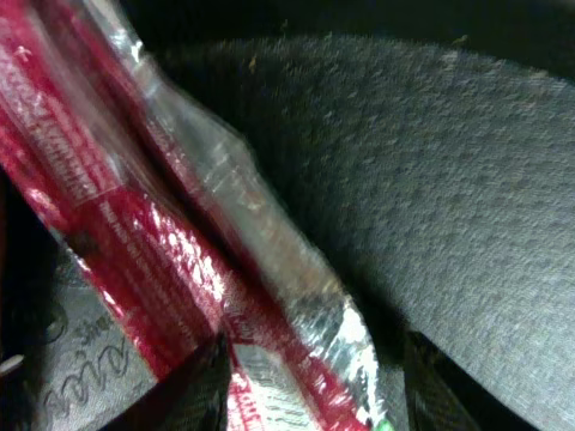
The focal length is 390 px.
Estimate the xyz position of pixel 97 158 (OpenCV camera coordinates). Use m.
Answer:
(-0.046, -0.014, 0.100)

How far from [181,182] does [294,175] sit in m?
0.03

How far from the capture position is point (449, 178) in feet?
0.32

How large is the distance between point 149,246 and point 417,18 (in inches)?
3.38

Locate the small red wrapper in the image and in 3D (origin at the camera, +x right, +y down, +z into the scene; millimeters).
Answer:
(115, 240), at (-44, 6, 104)

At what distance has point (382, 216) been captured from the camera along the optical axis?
101mm

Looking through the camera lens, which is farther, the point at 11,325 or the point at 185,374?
the point at 11,325

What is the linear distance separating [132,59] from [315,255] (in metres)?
0.07

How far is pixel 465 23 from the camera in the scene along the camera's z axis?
8.4cm

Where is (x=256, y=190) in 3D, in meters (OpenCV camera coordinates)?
(-0.008, -0.006, 0.101)

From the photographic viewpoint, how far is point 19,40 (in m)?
0.10

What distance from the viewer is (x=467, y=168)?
3.78 inches

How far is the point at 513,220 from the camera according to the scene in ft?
0.32

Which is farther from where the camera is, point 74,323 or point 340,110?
point 74,323

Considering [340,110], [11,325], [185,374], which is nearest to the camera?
[185,374]

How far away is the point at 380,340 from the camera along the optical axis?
106 millimetres

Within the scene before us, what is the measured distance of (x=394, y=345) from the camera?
10.6 cm

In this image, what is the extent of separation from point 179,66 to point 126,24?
1.6 centimetres
